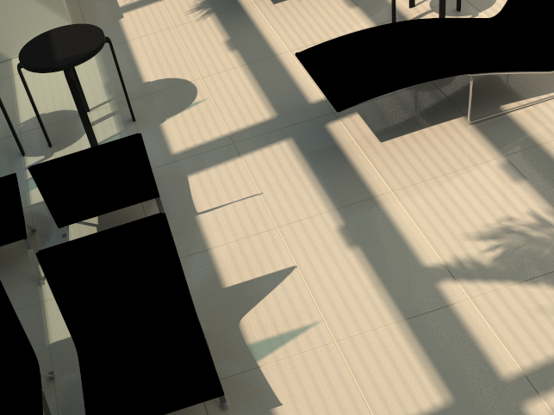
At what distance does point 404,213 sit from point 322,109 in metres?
1.47

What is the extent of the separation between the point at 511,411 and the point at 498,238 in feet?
4.37

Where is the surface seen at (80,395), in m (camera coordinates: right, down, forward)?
(-1.14, 1.08, 4.20)

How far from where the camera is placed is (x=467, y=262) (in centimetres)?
464

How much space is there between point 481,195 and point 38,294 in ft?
9.86

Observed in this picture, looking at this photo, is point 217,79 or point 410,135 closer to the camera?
point 410,135

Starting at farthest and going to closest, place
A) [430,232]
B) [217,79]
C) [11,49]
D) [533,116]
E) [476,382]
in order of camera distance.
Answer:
1. [11,49]
2. [217,79]
3. [533,116]
4. [430,232]
5. [476,382]

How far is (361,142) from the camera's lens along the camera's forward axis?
5.79m

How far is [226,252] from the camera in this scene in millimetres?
5023

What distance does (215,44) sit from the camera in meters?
7.38

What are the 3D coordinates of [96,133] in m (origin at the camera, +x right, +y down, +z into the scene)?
(-1.52, -0.62, 6.47)

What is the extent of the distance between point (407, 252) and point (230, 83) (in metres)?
2.67

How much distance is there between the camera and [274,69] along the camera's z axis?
6.84 m

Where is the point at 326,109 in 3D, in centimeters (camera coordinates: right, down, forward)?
(38, -75, 621)

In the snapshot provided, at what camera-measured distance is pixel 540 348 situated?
13.3ft

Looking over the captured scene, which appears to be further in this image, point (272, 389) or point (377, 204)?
point (377, 204)

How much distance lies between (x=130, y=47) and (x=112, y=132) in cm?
147

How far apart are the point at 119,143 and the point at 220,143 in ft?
4.96

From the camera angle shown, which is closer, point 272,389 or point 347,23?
point 272,389

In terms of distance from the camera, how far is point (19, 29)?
7.70m

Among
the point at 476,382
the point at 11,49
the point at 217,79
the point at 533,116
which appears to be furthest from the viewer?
the point at 11,49

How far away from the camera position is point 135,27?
7.93 metres

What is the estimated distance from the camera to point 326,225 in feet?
16.7
